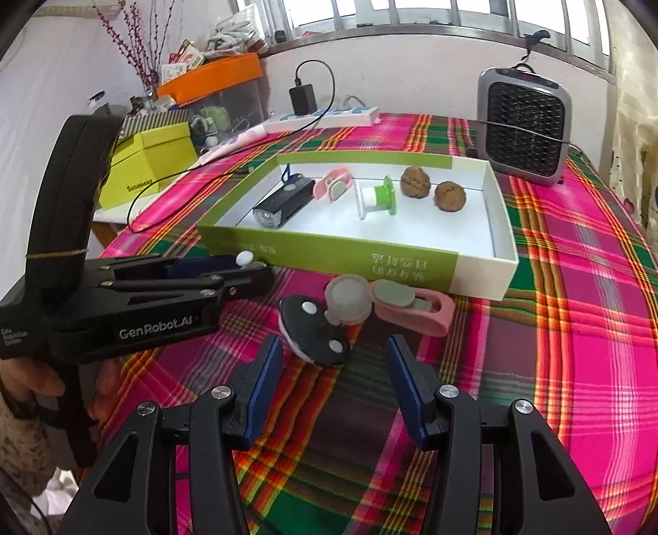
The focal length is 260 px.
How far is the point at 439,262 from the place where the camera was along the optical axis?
0.458 ft

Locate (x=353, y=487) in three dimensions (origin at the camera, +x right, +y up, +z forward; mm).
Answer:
(11, -101, 90)

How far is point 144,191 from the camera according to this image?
1.394ft

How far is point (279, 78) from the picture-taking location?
57.9 centimetres

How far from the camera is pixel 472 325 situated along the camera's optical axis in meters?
0.138

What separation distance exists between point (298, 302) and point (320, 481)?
3.68 inches

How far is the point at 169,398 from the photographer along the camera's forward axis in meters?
0.134

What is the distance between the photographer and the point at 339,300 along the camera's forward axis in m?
0.150

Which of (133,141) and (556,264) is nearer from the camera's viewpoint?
(556,264)

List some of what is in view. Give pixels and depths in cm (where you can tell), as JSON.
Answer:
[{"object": "black-and-white disc", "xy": [316, 336], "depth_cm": 13.0}, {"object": "green box", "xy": [333, 254], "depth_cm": 16.7}, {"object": "pink holder", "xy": [415, 308], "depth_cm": 13.4}, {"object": "clear round cap", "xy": [348, 302]}]

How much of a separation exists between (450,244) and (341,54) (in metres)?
0.582

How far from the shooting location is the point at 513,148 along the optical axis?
21.9 centimetres

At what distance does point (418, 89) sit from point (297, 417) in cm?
64.6

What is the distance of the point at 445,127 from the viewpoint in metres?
0.400

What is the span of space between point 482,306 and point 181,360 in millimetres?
203

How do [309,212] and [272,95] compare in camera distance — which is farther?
[272,95]

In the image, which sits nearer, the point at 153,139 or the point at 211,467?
the point at 211,467

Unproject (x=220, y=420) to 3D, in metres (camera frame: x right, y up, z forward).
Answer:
(-0.032, -0.044, 0.063)
